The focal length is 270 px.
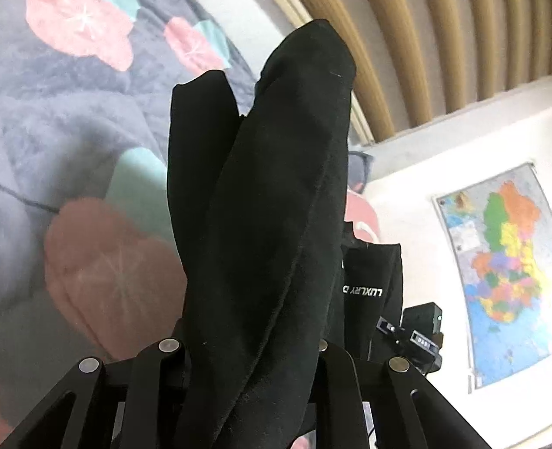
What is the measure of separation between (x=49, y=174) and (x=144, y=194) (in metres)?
0.132

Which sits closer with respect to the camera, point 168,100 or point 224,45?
point 168,100

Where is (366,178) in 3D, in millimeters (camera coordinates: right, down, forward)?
(395, -195, 1110)

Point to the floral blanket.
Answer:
(13,108)

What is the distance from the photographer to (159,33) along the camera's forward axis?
444 millimetres

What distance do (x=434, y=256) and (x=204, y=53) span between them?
1.152 meters

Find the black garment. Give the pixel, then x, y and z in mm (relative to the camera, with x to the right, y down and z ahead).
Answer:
(274, 208), at (-1, -5, 84)

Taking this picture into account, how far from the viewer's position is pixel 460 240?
3.239 feet

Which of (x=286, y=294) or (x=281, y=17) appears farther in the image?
(x=281, y=17)

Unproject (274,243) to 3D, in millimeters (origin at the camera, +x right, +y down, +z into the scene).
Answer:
(-1, 6, 80)

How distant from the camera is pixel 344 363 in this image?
0.247 feet

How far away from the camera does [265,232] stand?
0.268ft

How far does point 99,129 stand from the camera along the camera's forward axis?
0.287m

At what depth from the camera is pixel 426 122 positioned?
1.021 metres

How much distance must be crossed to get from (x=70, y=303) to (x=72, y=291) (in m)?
0.012

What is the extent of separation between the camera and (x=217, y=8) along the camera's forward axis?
570mm

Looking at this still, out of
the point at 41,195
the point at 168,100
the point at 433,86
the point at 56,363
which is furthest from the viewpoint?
the point at 433,86

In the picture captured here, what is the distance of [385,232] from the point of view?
1196 mm

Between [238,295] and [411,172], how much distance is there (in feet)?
3.943
